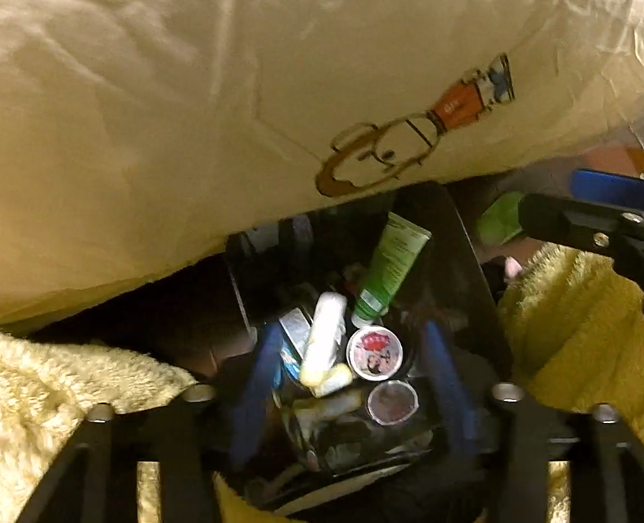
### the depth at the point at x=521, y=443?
Somewhere near 6.1 cm.

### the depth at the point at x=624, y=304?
Somewhere near 16.6 cm.

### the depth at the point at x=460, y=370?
Somewhere near 9.3 cm.

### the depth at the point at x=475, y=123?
Somewhere near 17.9 cm.

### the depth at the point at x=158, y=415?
Somewhere near 7.4 cm.

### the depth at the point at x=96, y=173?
Somewhere near 10.3 cm.

